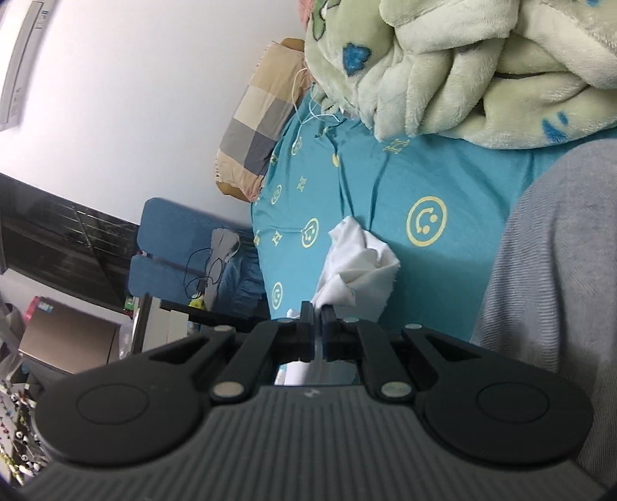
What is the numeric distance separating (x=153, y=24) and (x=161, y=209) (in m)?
1.051

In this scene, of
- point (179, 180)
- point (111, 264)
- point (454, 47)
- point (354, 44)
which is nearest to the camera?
point (454, 47)

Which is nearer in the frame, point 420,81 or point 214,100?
point 420,81

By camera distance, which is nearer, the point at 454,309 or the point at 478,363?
the point at 478,363

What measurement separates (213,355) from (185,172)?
61.99 inches

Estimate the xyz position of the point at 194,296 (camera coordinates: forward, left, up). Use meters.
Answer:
(1.596, 0.714, -0.334)

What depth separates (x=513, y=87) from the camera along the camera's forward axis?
21.2 cm

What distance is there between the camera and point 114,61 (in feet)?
3.267

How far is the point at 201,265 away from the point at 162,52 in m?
1.246

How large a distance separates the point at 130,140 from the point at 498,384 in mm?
1684

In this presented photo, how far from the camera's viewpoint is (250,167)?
1.213 meters

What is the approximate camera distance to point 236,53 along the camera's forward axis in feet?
3.815

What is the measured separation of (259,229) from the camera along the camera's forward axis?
107.5 centimetres

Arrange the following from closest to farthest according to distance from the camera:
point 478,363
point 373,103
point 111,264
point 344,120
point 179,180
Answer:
point 478,363
point 373,103
point 344,120
point 179,180
point 111,264

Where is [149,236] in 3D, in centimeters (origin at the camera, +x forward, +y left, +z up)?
(152.6, 98.9, 2.3)

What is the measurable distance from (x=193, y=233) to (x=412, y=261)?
145.7cm

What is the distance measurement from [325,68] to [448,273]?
42.4 centimetres

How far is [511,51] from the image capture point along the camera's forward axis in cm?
18.4

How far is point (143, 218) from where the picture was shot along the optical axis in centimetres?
147.9

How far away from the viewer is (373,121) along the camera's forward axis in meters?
0.461

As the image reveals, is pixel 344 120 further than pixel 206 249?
No

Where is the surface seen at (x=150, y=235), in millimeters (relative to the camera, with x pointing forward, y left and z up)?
(1526, 981, 30)

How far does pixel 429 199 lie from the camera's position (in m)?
0.407
